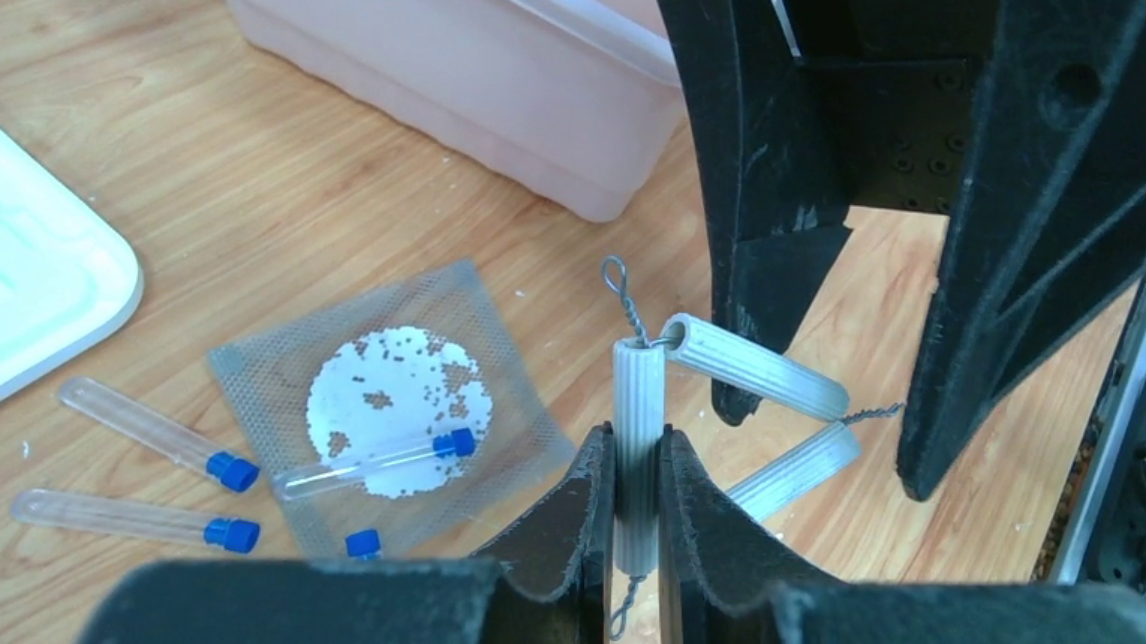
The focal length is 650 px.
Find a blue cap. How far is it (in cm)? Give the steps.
Location: (226, 532)
Edges: (206, 528), (257, 539)
Size in the image = √((257 − 206)² + (539 − 528)²) = 52 px
Real size ≈ 2.0 cm
Distance = focal length × real size ÷ size in the image = 650 × 2.0 ÷ 52 = 25.0 cm
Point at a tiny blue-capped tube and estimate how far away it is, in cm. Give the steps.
Location: (117, 411)
Edges: (65, 383), (252, 483)
Size in the image = √((252 − 65)² + (483 − 383)²) = 212 px
Real size ≈ 8.9 cm
Distance = focal length × real size ÷ size in the image = 650 × 8.9 ÷ 212 = 27.3 cm
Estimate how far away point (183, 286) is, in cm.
30.4
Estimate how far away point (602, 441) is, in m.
0.13
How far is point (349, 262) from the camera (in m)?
0.34
